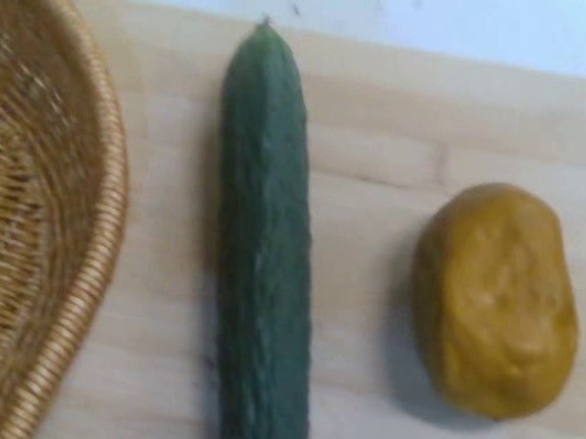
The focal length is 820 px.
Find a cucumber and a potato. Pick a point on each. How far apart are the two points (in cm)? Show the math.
Cucumber: pixel (263, 262), depth ≈ 32.2 cm
Potato: pixel (496, 300), depth ≈ 30.6 cm
Gap in the image plane ≈ 8.8 cm
Depth gap = 32.2 − 30.6 = 1.6 cm
Total distance = √(gap in the image plane² + depth gap²) = √(8.8² + 1.6²) = 8.9 cm
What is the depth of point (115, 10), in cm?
38.6
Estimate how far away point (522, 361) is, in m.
0.300
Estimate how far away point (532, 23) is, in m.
0.393
